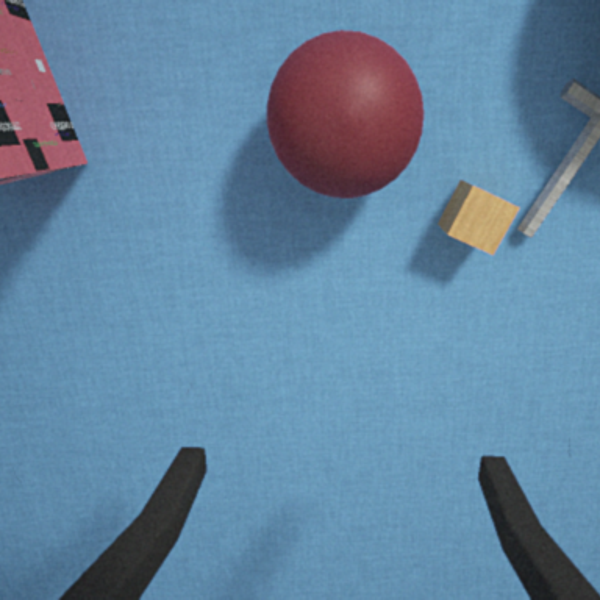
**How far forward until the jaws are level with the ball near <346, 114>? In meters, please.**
0.052 meters

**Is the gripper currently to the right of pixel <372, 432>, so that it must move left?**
no

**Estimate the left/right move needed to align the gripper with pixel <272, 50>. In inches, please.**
1.4 inches left

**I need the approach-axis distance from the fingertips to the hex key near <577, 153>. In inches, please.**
4.5 inches

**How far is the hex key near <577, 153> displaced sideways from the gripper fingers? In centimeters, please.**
11.4 centimeters right

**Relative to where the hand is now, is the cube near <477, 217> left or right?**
right

